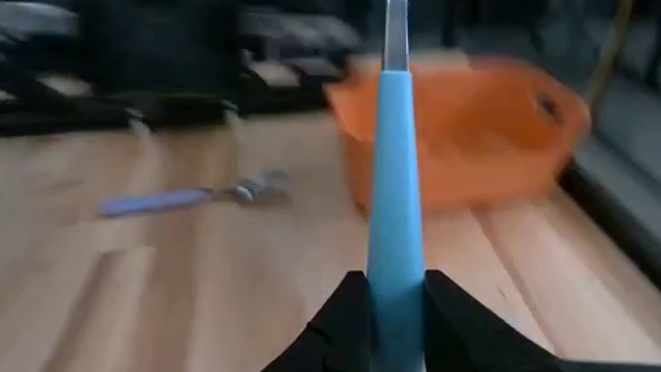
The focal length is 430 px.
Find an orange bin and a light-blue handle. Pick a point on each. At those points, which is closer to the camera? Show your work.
Orange bin: pixel (503, 119), depth ≈ 44.4 cm
Light-blue handle: pixel (397, 263), depth ≈ 10.0 cm
Comparison: 10.0 < 44.4
Closer: light-blue handle
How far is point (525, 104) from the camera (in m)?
0.419
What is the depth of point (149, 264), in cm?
32.6
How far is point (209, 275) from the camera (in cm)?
31.7
